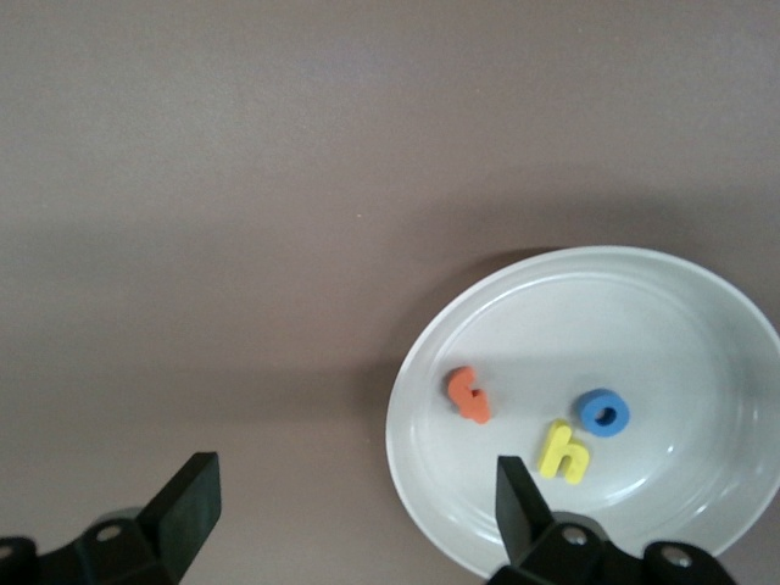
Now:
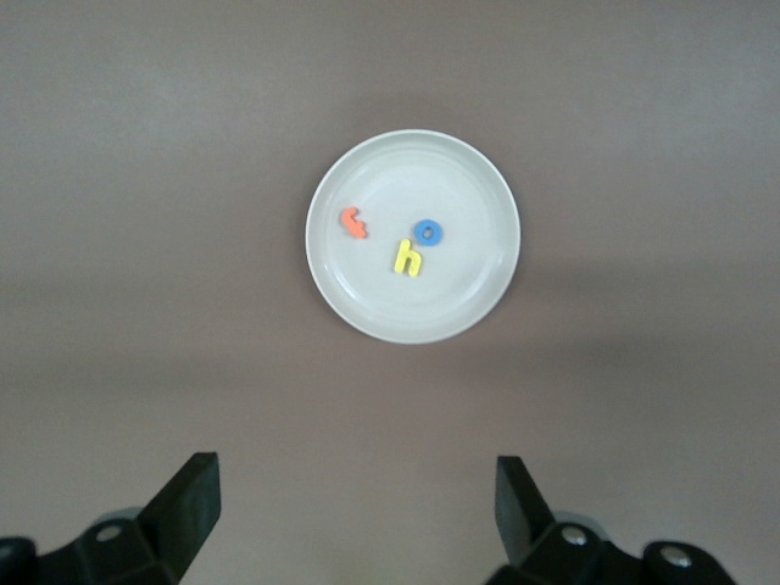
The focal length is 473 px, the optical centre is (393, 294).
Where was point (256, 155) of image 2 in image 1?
[294, 274]
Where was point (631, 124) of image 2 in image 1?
out of view
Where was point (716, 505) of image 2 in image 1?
out of view
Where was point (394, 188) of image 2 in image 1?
[545, 336]
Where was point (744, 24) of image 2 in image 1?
out of view
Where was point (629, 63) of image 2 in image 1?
out of view
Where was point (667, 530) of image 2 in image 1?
out of view
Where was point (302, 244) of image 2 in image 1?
[374, 421]
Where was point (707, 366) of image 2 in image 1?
out of view
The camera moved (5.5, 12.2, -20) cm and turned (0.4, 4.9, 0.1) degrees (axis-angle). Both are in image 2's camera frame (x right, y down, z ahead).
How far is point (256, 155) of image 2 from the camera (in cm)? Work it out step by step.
In image 1: (294, 274)
Lens distortion: small
With the camera's turn undone = (294, 274) rotated by (-0.4, -4.9, -0.1) degrees = (251, 277)
Shift in y = 277 - 155 = 122 px
Pixels from centre = 277 - 294 = -17 px
Depth = (focal length * move down - pixels from centre * move ahead) / shift = (473 * 12.2 - (-17) * (-20)) / 122 = (5770.6 - 340) / 122 = 5430.6 / 122 = 44.5 cm
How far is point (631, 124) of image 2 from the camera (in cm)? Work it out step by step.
In image 1: out of view, so can't triangulate
Estimated depth ≈ 43.2 cm
